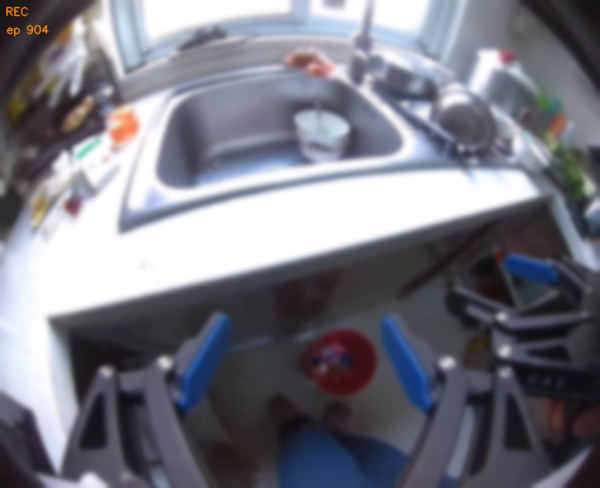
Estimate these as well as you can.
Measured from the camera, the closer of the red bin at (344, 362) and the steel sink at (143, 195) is the steel sink.
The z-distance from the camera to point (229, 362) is 790 mm.
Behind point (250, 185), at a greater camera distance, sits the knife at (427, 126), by 80 mm.
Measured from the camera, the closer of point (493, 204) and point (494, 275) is point (493, 204).
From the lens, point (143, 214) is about 202 mm away.
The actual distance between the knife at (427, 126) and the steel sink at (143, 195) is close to 438 mm.
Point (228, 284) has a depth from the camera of 194 mm.
